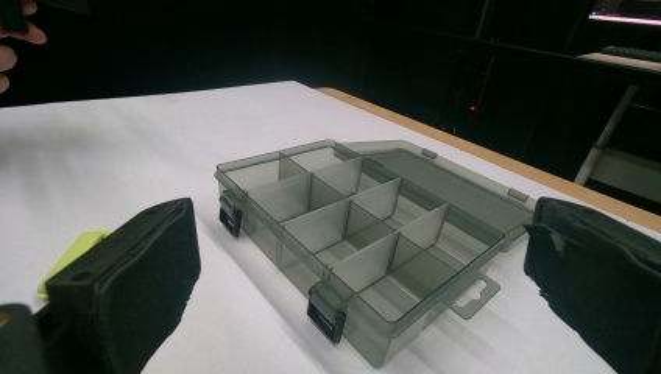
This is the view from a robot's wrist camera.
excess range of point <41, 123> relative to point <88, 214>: 140 mm
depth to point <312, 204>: 302 mm
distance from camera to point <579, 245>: 70 mm
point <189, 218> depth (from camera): 79 mm
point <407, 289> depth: 235 mm
